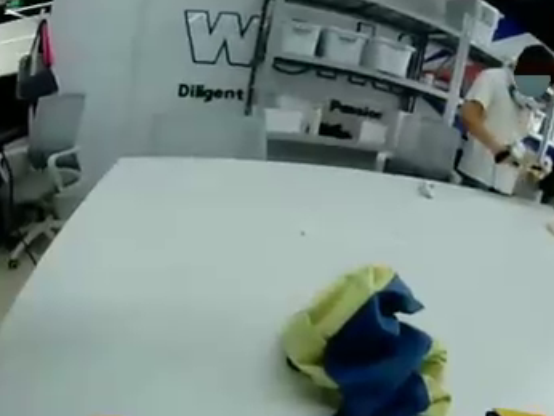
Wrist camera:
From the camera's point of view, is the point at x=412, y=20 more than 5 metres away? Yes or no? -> no
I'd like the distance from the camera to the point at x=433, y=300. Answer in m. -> approx. 0.499 metres
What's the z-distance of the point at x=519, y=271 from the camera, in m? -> approx. 0.660 metres
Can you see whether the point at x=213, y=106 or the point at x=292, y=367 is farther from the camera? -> the point at x=213, y=106
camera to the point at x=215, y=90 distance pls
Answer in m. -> approx. 2.650 metres
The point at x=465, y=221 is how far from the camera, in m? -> approx. 0.936 metres
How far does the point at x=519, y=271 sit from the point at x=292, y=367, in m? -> approx. 0.656 metres
